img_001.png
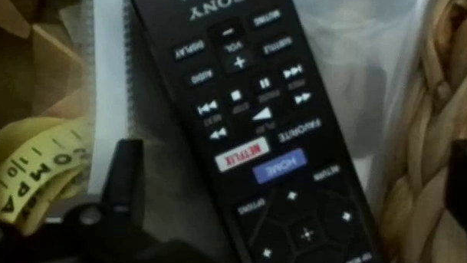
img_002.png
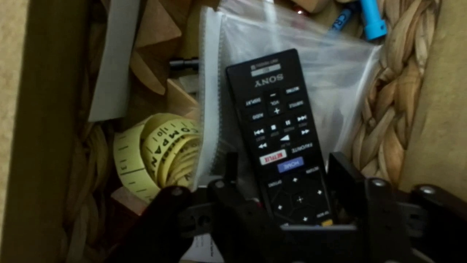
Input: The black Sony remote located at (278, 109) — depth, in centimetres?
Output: 15.0cm
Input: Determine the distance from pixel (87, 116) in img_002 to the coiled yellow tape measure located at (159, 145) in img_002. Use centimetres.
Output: 3.6cm
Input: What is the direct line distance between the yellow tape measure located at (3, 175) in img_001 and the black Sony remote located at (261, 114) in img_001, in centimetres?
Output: 7.1cm
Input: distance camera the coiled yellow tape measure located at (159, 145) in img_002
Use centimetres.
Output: 14.1cm
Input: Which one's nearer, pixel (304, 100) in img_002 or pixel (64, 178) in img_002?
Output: Pixel (64, 178) in img_002
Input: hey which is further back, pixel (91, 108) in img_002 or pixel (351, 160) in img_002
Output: Pixel (351, 160) in img_002
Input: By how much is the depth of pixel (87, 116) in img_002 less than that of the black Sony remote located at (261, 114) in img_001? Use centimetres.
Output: 3.9cm
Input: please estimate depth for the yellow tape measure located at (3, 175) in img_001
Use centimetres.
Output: 14.0cm
